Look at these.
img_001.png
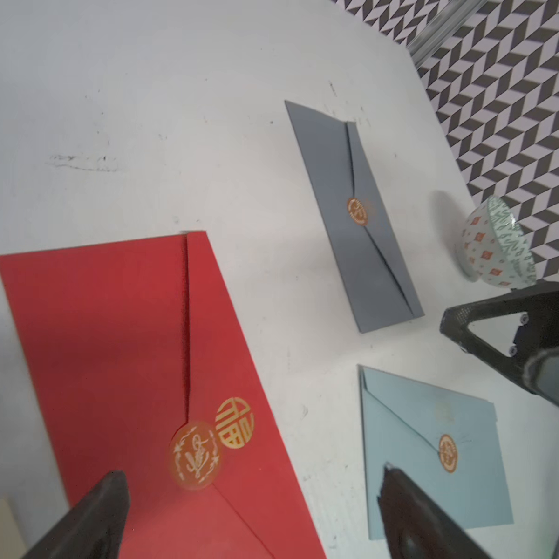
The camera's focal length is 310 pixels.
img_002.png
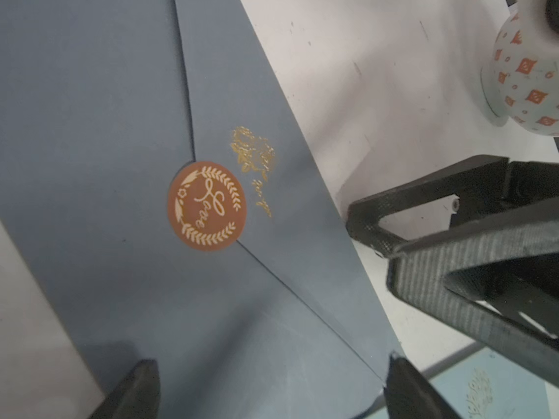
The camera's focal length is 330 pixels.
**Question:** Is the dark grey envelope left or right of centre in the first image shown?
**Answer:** right

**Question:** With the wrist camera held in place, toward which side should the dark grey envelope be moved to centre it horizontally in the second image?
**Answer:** right

